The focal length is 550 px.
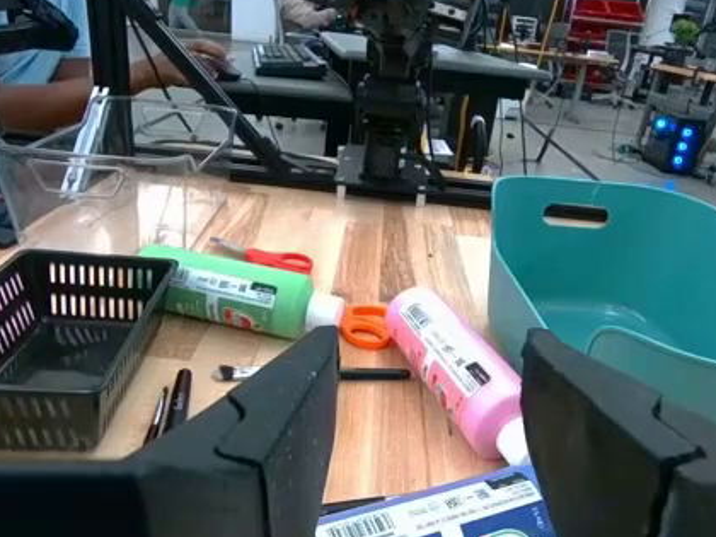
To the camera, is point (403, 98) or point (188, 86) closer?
point (403, 98)

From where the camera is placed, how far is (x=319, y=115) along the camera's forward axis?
1129 millimetres

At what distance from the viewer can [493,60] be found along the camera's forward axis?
1.25 metres

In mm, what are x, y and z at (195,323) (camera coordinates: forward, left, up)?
(438, 127, -43)

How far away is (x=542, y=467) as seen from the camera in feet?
0.29

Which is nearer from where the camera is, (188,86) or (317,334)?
(317,334)

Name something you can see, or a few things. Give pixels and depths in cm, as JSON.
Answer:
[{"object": "bottles", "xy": [450, 365], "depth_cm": 34.4}]

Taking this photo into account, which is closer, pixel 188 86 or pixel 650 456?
pixel 650 456

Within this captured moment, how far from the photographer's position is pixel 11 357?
37.6cm

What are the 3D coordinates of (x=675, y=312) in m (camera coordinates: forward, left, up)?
(0.455, -0.268, -0.037)

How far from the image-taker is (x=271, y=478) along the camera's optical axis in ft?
0.20

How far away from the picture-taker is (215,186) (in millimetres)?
631

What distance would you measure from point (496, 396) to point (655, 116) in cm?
468.8

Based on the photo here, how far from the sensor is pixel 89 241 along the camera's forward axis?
1.615 feet

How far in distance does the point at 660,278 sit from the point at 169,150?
2.061 feet

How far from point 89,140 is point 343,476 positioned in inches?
21.79

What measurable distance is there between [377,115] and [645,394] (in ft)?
2.18

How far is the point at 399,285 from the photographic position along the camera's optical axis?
53.0 centimetres
